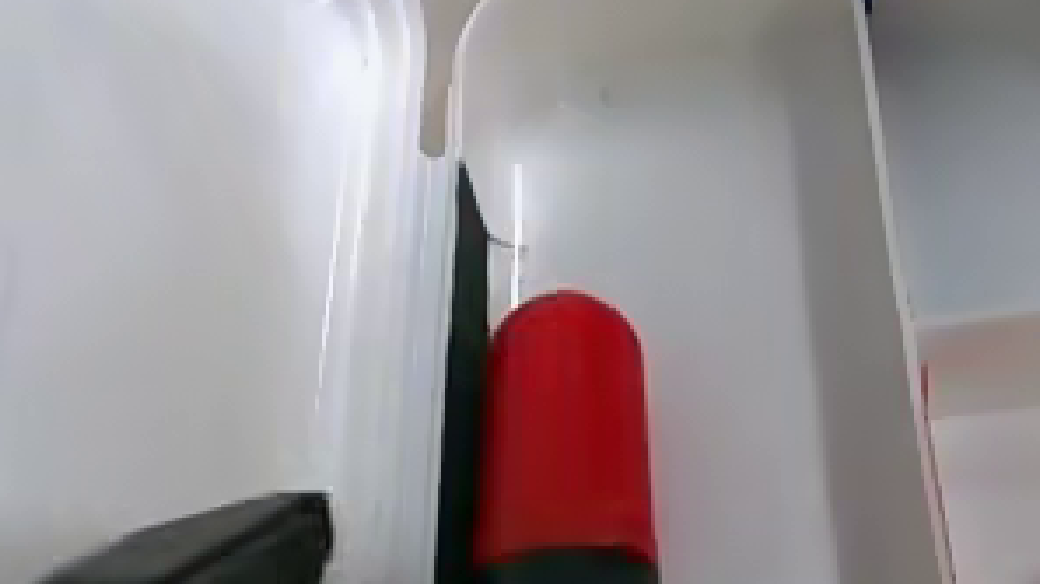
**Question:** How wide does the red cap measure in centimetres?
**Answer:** 1.6 cm

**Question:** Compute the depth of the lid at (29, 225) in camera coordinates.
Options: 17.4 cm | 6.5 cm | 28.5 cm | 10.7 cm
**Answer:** 10.7 cm

